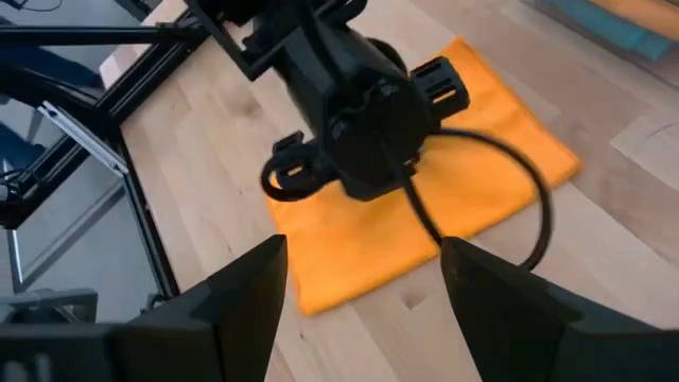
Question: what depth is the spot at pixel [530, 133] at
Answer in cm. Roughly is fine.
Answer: around 33 centimetres

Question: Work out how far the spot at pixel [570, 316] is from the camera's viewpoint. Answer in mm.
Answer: around 60 millimetres

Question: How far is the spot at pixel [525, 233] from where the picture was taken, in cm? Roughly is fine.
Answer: around 31 centimetres

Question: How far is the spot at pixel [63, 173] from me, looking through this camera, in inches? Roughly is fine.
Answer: around 24 inches

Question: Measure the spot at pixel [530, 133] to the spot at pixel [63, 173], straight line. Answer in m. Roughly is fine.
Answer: around 0.74 metres

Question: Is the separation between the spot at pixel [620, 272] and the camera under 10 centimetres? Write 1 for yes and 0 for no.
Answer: 0

